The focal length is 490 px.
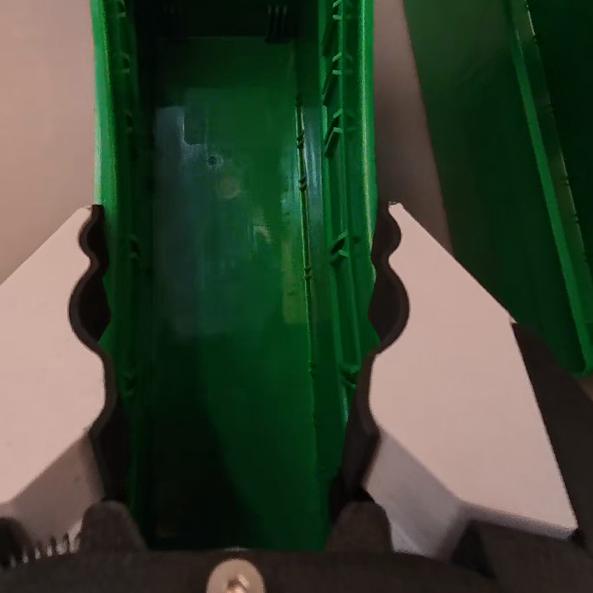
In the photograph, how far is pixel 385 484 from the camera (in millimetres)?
74

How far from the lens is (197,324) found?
0.23 m

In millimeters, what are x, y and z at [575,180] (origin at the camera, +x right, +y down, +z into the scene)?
(163, -72, 309)

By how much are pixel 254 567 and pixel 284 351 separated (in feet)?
0.58

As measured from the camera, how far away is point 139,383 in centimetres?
18.4

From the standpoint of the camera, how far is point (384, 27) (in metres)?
0.30

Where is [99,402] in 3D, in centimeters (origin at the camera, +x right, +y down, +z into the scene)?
(-3.0, 1.6, 7.2)

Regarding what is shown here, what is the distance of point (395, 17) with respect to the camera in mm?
302

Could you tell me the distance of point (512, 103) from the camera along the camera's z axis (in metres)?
0.21

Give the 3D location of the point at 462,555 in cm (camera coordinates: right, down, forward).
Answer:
(2.0, 3.1, 6.6)

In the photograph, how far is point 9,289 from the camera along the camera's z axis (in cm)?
9.1

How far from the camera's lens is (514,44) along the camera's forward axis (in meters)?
0.20

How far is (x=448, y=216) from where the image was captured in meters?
0.30
